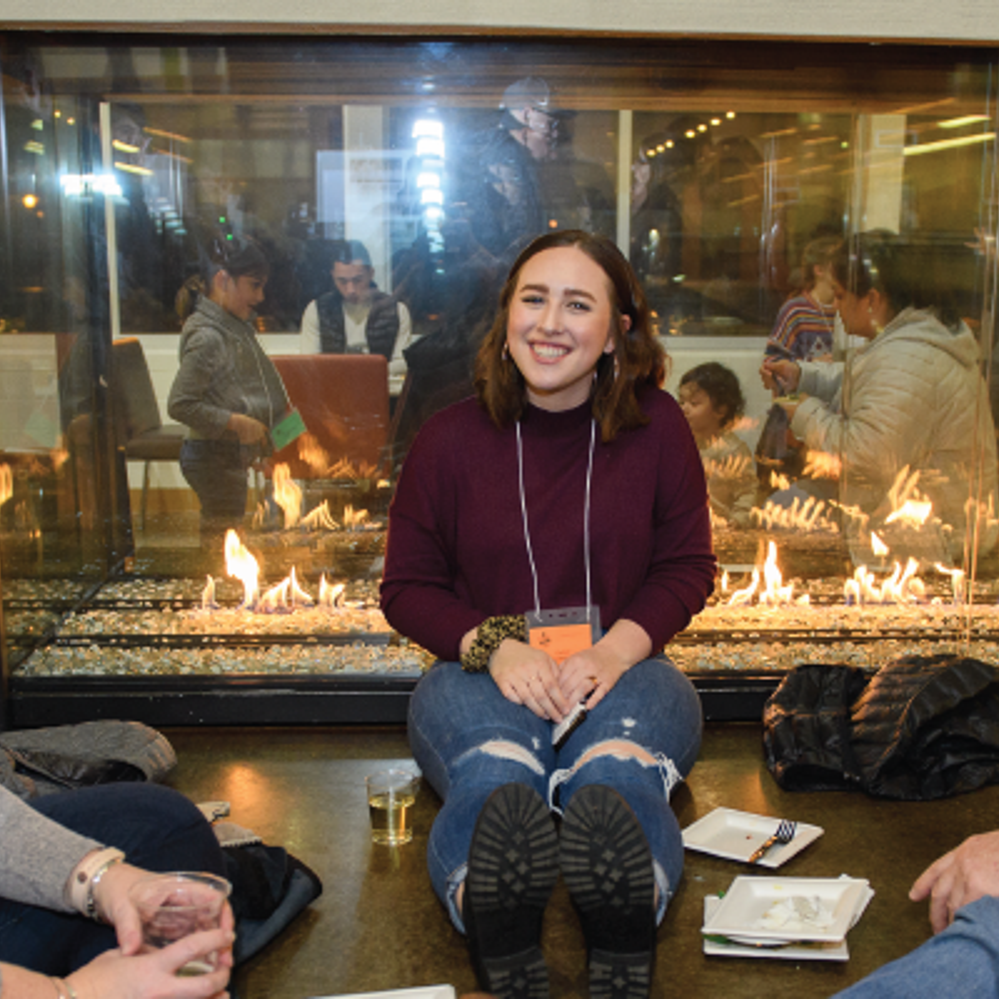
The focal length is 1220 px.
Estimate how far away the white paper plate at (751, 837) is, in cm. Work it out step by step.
Endpoints: (682, 837), (822, 828)
Actual span ≈ 31.7 cm
Span in the image = √((822 − 682)² + (837 − 828)²) = 140 px
Depth = focal length × actual span / span in the image = 1220 × 31.7 / 140 = 276.2 cm
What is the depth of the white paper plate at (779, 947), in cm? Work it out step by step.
Endpoints: (702, 937), (849, 952)
Actual span ≈ 27.3 cm
Span in the image = √((849 − 702)² + (952 − 937)²) = 148 px
Depth = focal length × actual span / span in the image = 1220 × 27.3 / 148 = 225.0 cm
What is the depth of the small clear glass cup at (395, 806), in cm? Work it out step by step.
Endpoints: (392, 768), (392, 845)
Actual span ≈ 17.5 cm
Span in the image = 845 − 768 = 77 px
Depth = focal length × actual span / span in the image = 1220 × 17.5 / 77 = 277.3 cm
